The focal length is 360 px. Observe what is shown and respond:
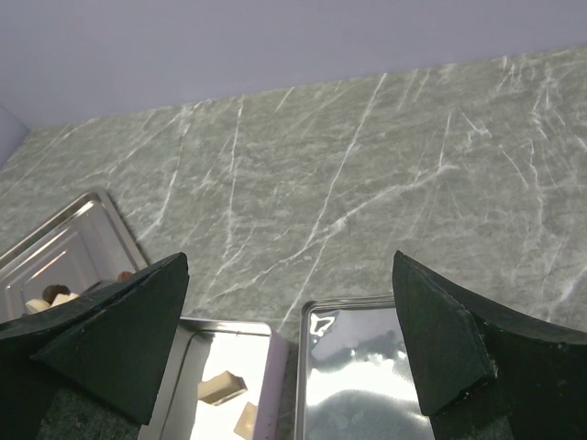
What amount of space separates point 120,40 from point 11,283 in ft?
1.369

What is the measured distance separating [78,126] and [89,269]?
39.5cm

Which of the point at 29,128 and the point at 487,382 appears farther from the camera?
the point at 29,128

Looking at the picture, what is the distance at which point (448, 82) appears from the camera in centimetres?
49.5

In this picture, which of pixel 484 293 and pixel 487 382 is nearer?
pixel 487 382

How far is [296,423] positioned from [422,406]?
0.242 meters

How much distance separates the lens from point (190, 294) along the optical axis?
42.4 centimetres

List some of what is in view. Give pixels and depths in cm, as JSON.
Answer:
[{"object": "tin", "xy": [275, 367], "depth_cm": 31.9}, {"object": "lid", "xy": [367, 385], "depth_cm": 31.5}]

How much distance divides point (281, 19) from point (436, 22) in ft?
0.703

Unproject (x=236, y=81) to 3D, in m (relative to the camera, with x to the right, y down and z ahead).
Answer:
(-0.111, -0.234, 0.614)

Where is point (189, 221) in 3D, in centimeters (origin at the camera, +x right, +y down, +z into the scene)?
(-15.3, 0.4, 49.3)

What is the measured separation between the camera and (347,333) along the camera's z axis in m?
0.346

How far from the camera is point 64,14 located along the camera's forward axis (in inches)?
22.43

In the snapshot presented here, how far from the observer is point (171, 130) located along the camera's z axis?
0.630 metres

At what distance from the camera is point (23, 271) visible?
0.534 meters

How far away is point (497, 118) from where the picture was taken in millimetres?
437

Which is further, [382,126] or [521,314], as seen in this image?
[382,126]

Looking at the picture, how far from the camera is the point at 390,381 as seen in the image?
31.2 centimetres
